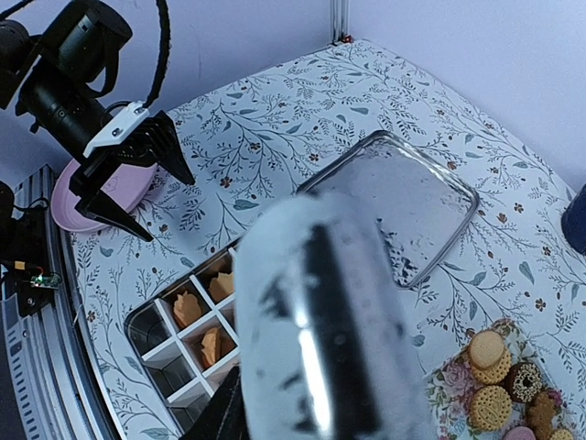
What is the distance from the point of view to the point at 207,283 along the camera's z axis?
31.0 cm

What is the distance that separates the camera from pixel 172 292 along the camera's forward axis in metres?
0.285

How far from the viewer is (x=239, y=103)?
518 millimetres

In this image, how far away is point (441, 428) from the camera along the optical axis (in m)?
0.229

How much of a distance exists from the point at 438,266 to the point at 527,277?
12.7 centimetres

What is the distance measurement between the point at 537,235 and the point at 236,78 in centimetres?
64.2

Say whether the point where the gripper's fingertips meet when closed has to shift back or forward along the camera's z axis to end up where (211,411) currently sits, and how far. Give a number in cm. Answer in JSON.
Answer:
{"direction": "back", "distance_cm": 2.8}

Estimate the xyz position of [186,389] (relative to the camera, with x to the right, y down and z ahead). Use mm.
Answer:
(-92, 146, 229)

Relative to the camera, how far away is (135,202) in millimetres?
382

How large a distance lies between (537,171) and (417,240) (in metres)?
0.273

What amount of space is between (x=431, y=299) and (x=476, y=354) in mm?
80

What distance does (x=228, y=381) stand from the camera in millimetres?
80

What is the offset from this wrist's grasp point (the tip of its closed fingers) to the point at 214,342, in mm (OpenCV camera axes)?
(-71, 57, 162)

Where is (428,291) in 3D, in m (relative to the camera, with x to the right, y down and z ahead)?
(0.147, 0.080, 0.313)

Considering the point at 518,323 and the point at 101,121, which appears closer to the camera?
the point at 101,121

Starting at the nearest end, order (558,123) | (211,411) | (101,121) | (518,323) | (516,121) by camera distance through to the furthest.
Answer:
(211,411) < (101,121) < (518,323) < (558,123) < (516,121)

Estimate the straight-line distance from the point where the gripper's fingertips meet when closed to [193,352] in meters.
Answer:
0.198

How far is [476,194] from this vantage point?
370mm

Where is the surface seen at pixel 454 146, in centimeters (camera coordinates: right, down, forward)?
(24.8, -11.1, 43.0)

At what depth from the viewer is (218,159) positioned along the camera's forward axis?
44.3cm

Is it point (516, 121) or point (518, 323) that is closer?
point (518, 323)

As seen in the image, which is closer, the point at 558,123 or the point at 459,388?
the point at 459,388

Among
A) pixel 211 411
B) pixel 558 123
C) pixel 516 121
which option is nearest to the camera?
pixel 211 411

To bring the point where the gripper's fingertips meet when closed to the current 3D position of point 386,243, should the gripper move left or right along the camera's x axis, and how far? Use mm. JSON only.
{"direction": "right", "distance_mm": 105}

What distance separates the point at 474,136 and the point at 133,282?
546 millimetres

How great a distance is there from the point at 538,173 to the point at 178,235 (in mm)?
548

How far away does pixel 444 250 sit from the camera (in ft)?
1.099
